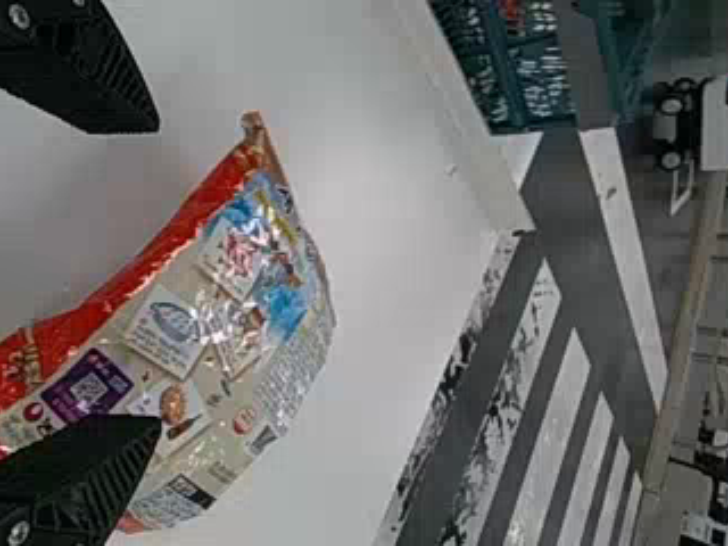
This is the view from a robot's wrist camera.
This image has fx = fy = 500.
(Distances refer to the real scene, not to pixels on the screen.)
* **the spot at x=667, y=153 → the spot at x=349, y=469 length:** 5.18 m
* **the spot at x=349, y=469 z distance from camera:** 0.45 m
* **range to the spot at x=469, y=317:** 2.15 m
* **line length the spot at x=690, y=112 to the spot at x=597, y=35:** 4.95 m
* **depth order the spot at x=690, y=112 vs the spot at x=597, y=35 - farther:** the spot at x=690, y=112
